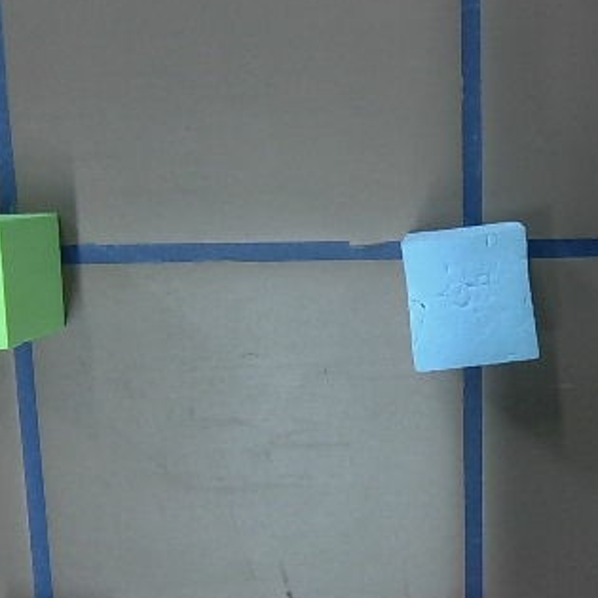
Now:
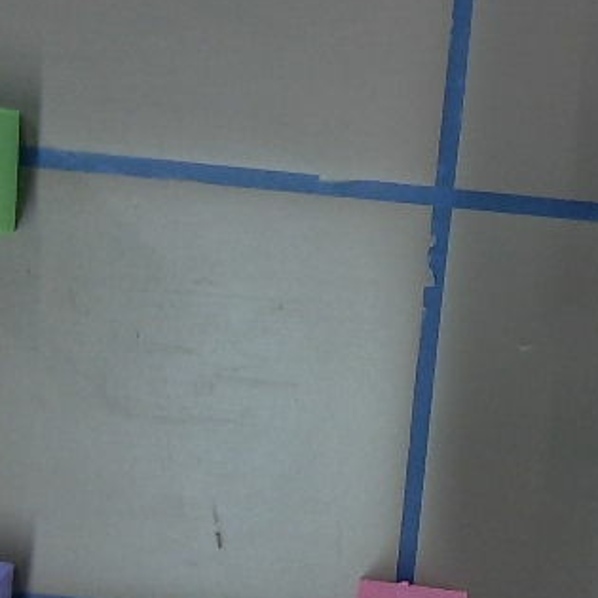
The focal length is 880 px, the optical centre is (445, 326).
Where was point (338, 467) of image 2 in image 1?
[398, 519]
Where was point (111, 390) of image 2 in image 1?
[172, 467]
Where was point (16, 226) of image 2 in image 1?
[65, 323]
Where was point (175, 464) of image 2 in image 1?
[241, 531]
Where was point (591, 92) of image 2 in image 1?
out of view
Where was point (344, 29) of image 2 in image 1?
[358, 97]
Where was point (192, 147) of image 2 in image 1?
[224, 227]
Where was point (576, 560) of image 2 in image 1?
out of view
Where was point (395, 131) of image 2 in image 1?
[418, 190]
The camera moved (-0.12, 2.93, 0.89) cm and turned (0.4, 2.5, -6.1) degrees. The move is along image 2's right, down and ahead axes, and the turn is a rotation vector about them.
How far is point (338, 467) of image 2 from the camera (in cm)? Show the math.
Same point in image 1: (398, 519)
Lens distortion: small
With the camera's turn undone = (398, 519) rotated by (-0.4, -2.5, 6.1) degrees = (339, 518)
Disparity in y = 518 - 467 = 51 px
Pixels from centre = 518 - 326 = 192 px
Depth = (focal length * move down - pixels from centre * move ahead) / disparity = (880 * 2.93 - 192 * 0.89) / 51 = (2578.4 - 170.88) / 51 = 2407.52 / 51 = 47.2 cm
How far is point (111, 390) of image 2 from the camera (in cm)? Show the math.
Same point in image 1: (172, 467)
Lens distortion: small
With the camera's turn undone = (172, 467) rotated by (-0.4, -2.5, 6.1) degrees = (115, 443)
Disparity in y = 443 - 390 = 53 px
Pixels from centre = 443 - 326 = 117 px
Depth = (focal length * move down - pixels from centre * move ahead) / disparity = (880 * 2.93 - 117 * 0.89) / 53 = (2578.4 - 104.13) / 53 = 2474.27 / 53 = 46.7 cm
